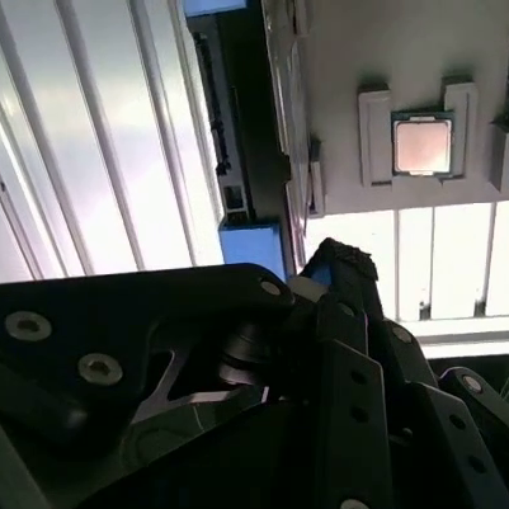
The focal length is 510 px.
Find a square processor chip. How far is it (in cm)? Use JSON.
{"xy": [422, 136], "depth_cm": 28.7}
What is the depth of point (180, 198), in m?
0.332
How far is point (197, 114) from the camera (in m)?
0.303
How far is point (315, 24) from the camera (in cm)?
26.6
